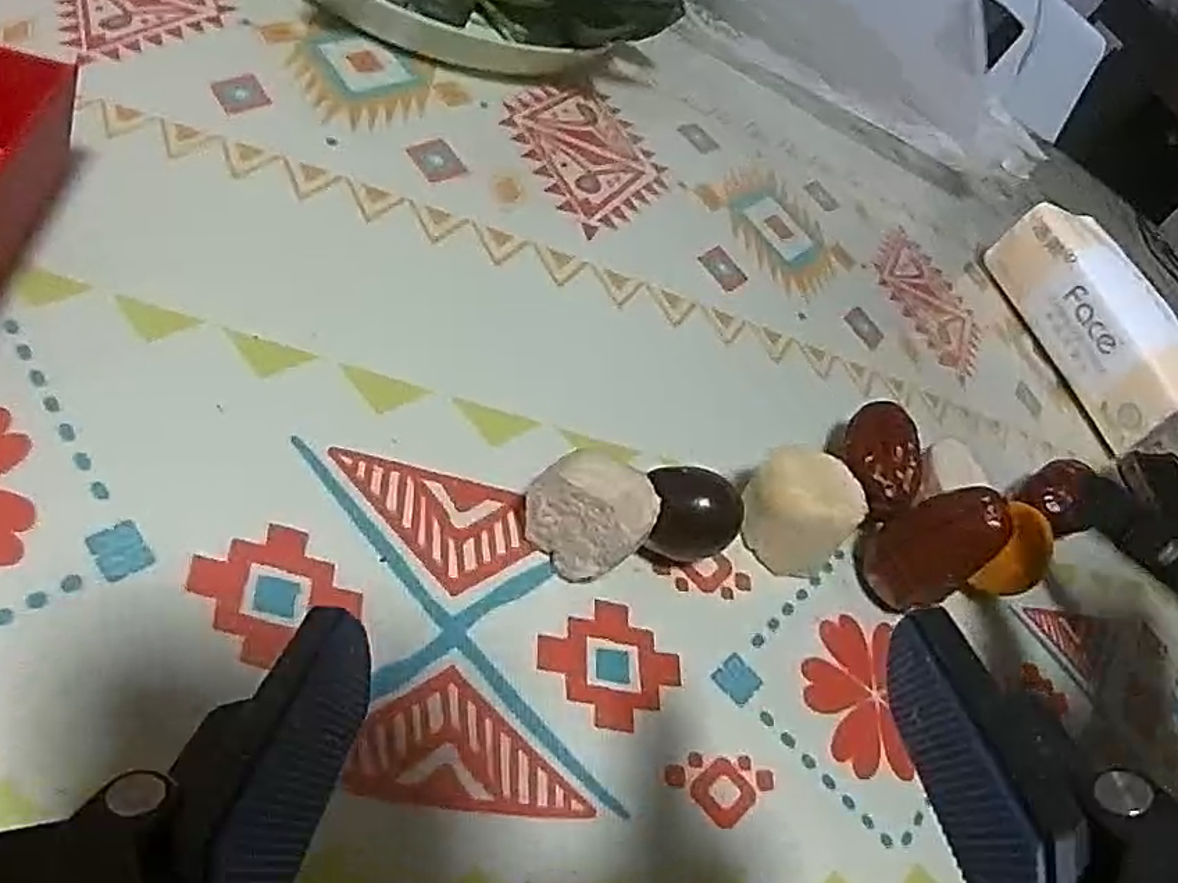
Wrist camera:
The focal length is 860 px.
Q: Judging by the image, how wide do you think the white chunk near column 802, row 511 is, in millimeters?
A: 36 millimeters.
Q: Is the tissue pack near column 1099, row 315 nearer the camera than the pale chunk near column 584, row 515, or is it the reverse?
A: The pale chunk.
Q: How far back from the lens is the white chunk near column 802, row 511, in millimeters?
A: 225 millimeters.
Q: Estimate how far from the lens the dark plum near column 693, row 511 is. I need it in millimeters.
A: 206 millimeters.
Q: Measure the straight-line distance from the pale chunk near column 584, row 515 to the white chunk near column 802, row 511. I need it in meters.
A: 0.066 meters.
